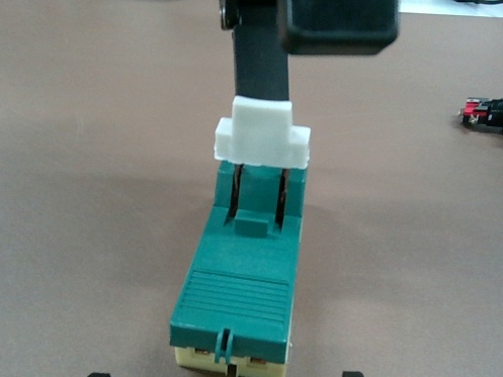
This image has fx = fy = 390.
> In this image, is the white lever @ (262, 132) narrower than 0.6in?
no
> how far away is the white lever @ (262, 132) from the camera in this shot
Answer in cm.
16.8cm
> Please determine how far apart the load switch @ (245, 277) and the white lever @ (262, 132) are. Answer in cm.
6.3cm
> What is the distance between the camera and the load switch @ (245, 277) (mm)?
155mm
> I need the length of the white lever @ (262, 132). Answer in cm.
4.1cm
